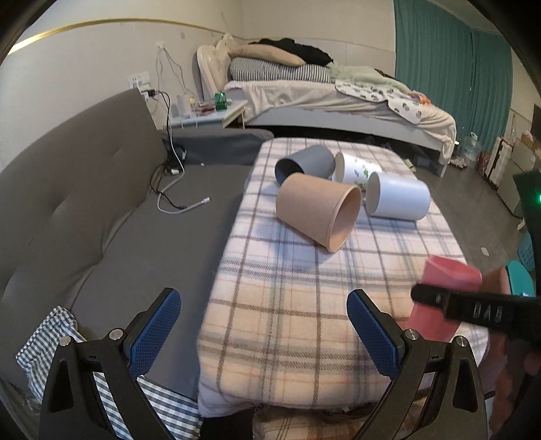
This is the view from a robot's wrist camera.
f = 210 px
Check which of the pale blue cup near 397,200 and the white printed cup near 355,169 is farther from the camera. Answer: white printed cup
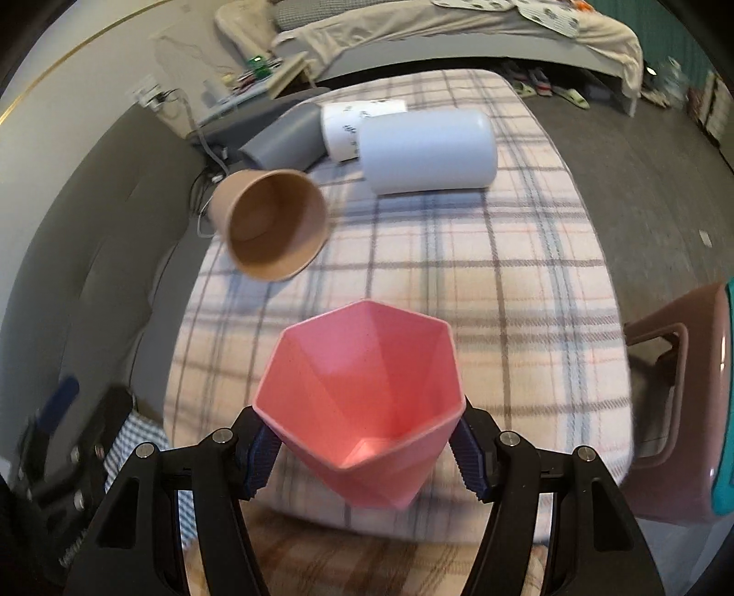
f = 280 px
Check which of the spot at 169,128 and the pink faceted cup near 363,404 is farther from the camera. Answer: spot at 169,128
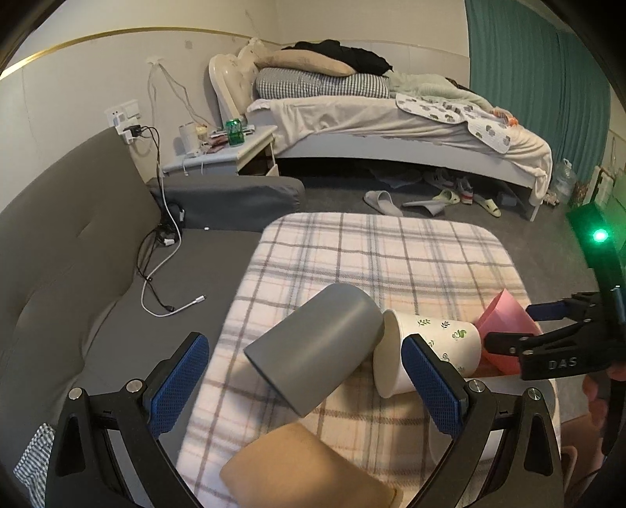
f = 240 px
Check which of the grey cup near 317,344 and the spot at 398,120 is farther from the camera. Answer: spot at 398,120
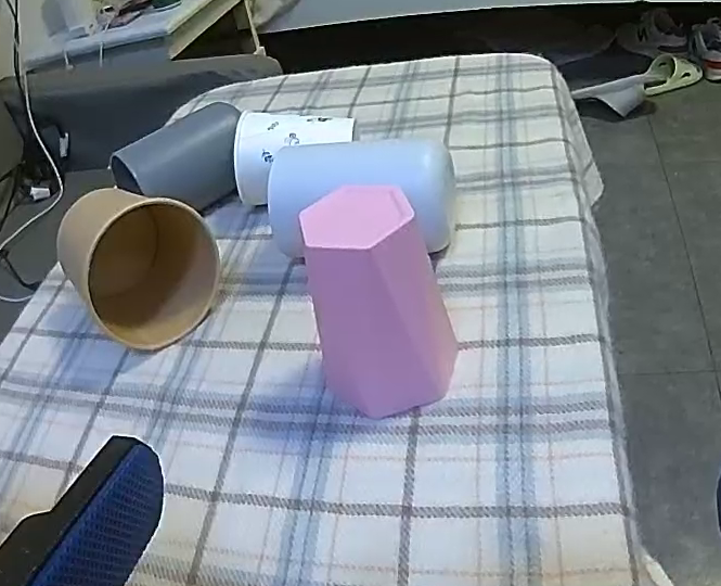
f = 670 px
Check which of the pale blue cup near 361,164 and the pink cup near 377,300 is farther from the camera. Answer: pale blue cup
